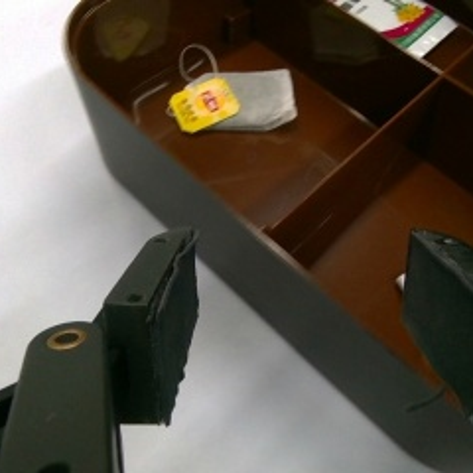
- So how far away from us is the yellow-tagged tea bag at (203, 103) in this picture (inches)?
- 8.7 inches.
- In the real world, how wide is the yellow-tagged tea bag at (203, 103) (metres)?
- 0.032 metres.
